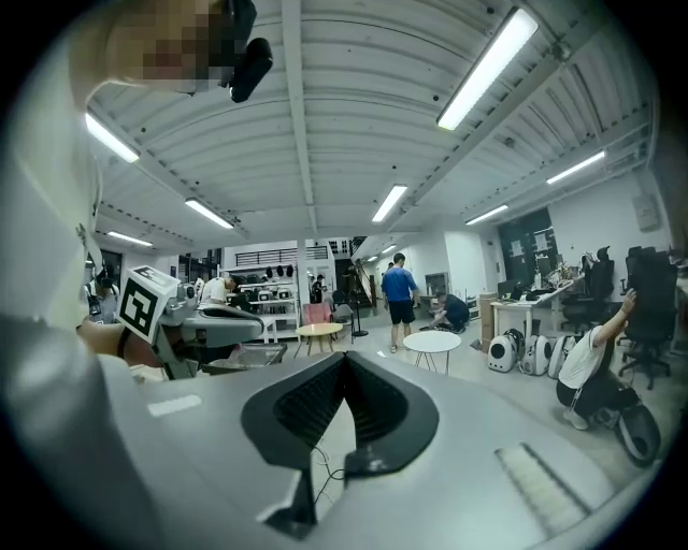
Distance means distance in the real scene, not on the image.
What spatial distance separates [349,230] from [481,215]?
330.5 cm

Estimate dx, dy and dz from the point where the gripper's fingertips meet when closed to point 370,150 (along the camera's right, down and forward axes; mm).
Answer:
(335, -1621, 1693)

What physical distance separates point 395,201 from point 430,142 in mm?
996

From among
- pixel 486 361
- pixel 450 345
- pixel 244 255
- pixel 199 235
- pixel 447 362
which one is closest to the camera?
pixel 450 345

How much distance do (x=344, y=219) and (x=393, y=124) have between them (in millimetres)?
2689

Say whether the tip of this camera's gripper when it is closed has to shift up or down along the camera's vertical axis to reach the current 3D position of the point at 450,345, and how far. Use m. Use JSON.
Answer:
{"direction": "down", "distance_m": 0.515}

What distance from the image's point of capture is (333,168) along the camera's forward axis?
6.896ft

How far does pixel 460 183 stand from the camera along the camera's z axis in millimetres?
2417

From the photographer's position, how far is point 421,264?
15.826 ft

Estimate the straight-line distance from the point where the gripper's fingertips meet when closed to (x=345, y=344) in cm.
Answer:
345.2

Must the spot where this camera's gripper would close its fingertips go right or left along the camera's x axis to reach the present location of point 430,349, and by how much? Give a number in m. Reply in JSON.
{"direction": "right", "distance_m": 0.654}

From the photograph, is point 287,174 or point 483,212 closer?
point 287,174

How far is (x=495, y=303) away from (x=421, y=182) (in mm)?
2249

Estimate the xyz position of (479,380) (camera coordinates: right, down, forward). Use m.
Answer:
(1.473, 1.191, 1.258)

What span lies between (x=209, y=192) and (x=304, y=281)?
9.778 feet

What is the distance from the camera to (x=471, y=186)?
8.065 feet

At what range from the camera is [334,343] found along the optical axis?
3365 millimetres

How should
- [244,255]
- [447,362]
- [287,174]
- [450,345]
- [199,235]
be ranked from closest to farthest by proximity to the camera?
[450,345] < [447,362] < [287,174] < [199,235] < [244,255]

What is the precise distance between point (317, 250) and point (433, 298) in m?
3.54

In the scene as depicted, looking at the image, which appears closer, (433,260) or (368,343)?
(368,343)

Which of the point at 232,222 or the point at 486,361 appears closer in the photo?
the point at 486,361

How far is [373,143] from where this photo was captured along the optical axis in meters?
1.67

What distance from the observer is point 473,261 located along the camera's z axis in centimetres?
373.8

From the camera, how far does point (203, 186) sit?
75.24 inches

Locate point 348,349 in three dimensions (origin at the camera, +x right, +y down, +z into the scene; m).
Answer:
(0.075, 1.488, 2.917)

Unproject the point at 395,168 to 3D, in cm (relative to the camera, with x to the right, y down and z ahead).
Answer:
(75.5, -156.7, 214.2)

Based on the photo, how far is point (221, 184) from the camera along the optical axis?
199.5cm
